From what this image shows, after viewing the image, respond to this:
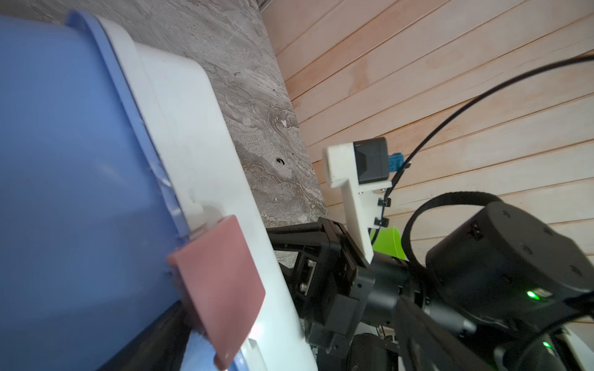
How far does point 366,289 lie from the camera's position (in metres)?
0.136

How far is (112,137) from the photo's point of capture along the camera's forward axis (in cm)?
8.9

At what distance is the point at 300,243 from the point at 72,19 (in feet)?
0.552

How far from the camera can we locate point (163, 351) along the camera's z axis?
0.076m

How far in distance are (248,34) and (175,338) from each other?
551 millimetres

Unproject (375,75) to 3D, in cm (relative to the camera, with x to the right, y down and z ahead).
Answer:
(20.6, -26.5, 51.2)

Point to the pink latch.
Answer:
(221, 282)

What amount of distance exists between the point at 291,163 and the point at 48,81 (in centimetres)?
42.5

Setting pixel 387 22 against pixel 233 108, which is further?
pixel 387 22

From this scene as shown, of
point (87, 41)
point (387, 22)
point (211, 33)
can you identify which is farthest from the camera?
point (387, 22)

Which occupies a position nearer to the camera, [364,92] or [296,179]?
[296,179]

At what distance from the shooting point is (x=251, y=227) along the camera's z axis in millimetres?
142

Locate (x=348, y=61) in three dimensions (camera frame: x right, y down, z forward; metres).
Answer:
(0.145, -0.308, 0.531)

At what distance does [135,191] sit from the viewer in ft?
0.296

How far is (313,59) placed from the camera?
0.571 metres

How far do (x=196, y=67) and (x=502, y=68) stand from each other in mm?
569

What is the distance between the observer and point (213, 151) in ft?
0.432

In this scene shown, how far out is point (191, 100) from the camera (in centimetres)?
12.8
